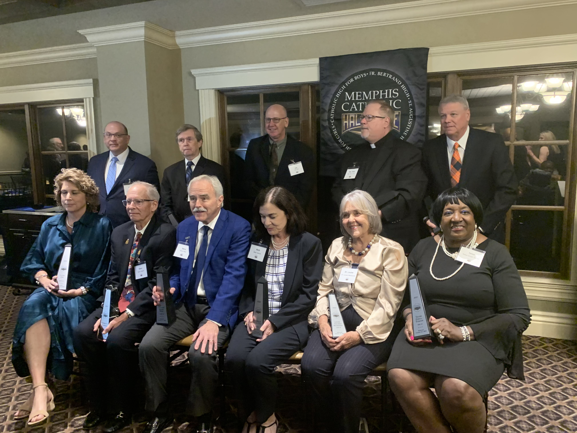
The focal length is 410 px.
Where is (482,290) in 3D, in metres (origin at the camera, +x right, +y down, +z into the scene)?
(0.88, 0.33, 1.84)

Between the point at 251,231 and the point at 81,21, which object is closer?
the point at 251,231

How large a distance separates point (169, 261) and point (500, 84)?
2.75m

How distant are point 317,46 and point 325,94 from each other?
16.8 inches

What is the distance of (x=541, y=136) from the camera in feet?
10.0

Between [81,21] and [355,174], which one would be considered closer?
[355,174]

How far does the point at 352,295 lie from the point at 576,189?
2.13m

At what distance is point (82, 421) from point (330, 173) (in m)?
2.47

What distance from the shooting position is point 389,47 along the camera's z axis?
3.25 m

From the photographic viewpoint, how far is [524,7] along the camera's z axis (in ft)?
9.52

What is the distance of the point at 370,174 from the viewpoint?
8.80 ft

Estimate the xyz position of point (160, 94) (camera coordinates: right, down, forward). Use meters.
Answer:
(-1.19, -1.14, 3.76)

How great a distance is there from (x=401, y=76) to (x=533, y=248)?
5.62 ft

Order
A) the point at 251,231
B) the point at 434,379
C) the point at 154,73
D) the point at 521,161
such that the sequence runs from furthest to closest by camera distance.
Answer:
the point at 154,73 → the point at 521,161 → the point at 251,231 → the point at 434,379

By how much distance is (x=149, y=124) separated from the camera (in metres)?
3.66

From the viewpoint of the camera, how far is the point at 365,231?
209cm

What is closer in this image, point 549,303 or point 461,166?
point 461,166

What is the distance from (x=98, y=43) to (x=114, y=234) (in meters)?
2.26

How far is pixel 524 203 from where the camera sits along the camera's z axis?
10.3 feet

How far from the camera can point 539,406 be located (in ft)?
7.55

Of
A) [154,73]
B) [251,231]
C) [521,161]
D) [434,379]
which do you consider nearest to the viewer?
[434,379]

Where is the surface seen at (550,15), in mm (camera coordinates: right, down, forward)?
(1853, -1423, 2869)

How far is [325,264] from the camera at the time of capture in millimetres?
2213
